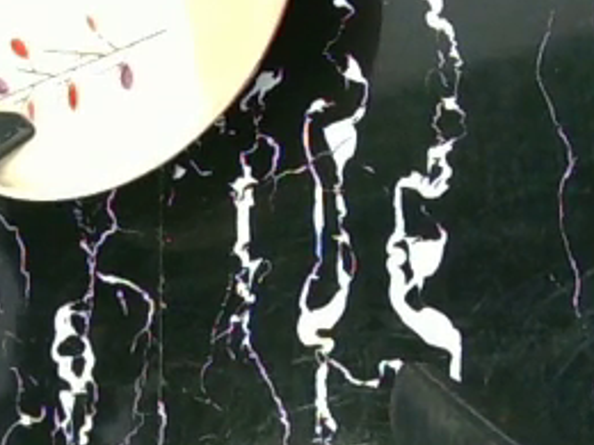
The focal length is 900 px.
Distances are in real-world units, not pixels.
The spot at pixel (547, 316) and the spot at pixel (478, 188) are 54 mm apart.
The spot at pixel (145, 439) and the spot at pixel (291, 67) are 174 mm apart.
The spot at pixel (554, 265) and the spot at pixel (126, 256) are 187 mm apart.
